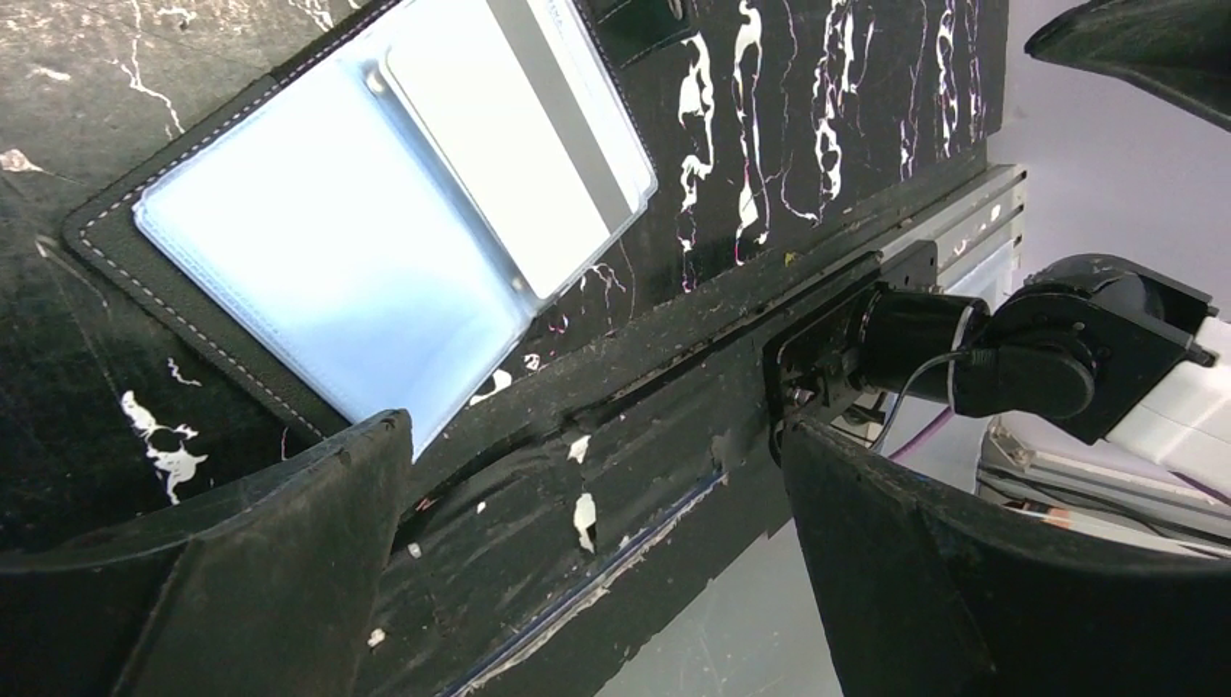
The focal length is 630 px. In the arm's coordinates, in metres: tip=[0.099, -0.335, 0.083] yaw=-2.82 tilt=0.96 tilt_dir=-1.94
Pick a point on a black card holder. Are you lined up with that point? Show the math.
Black card holder: at (105, 238)
Spot straight below the gripper: (457, 381)
Error right in the image ≈ -0.082 m
Error up in the image ≈ 0.044 m
Image right, in the arm's axes = (cos(yaw), sin(yaw)) = (cos(-2.82), sin(-2.82)) = (-0.949, -0.316)
Image up, in the arm's axes = (-sin(yaw), cos(yaw)) = (0.316, -0.949)
Move = error right × image right + error up × image up = -0.082 × (-0.949, -0.316) + 0.044 × (0.316, -0.949) = (0.092, -0.016) m
Goal = tip + move = (0.099, -0.335) + (0.092, -0.016) = (0.191, -0.351) m
Distance to move = √(0.092² + (-0.016)²) = 0.093 m
Lined up (within 0.02 m)? 0.093 ≥ 0.02, so no
